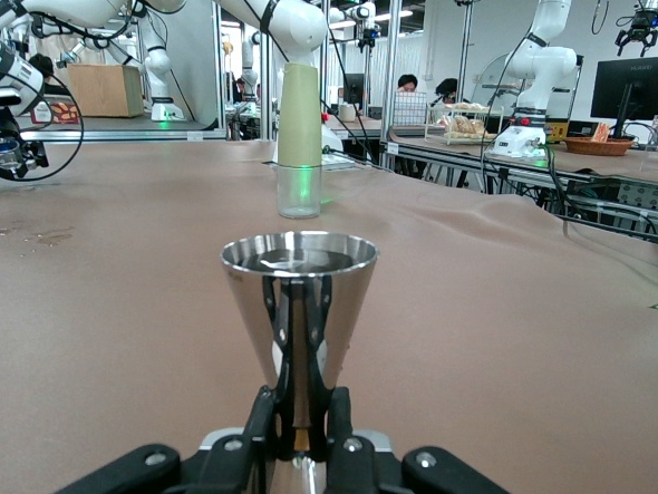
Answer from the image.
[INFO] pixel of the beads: Not in the image
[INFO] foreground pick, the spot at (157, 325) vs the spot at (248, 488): The spot at (248, 488)
